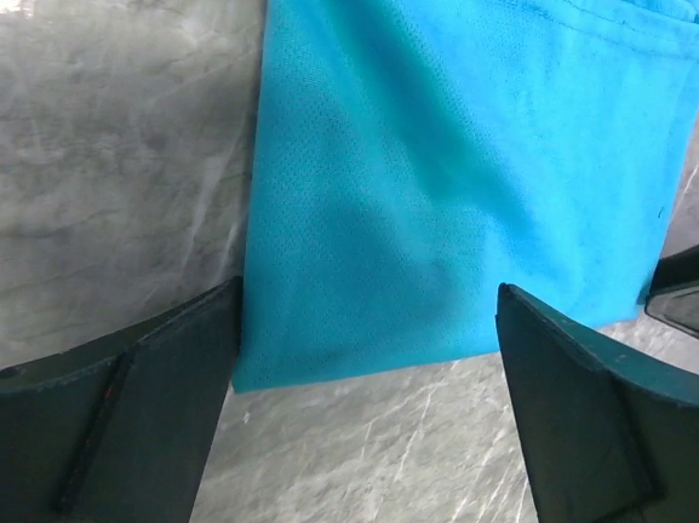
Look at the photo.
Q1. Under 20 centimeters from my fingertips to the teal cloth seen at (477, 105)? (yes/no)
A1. yes

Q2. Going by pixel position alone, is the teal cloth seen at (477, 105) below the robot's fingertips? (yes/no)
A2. no

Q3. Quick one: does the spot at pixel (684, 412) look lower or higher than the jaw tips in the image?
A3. lower

